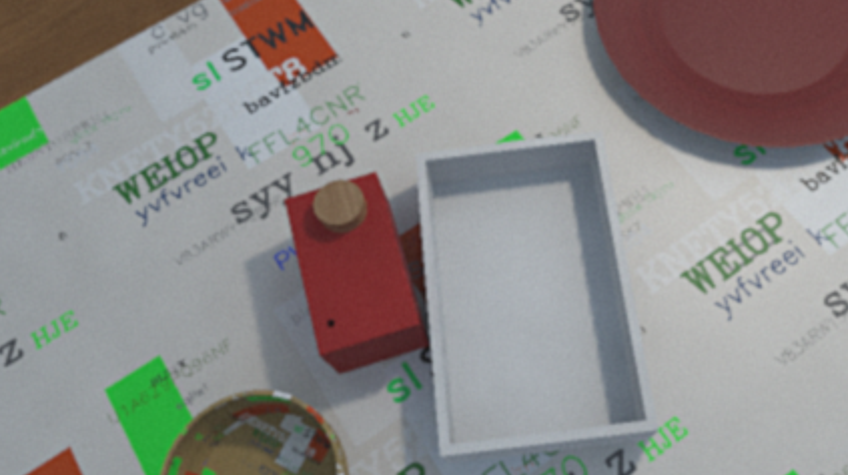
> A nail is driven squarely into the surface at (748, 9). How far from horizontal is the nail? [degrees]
90°.
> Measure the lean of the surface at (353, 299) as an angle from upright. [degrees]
90°.
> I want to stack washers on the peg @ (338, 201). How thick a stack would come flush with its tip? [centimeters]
1.2 cm.
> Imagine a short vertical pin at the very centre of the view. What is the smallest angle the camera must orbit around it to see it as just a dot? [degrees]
24°.
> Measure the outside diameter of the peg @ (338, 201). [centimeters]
2.9 cm.
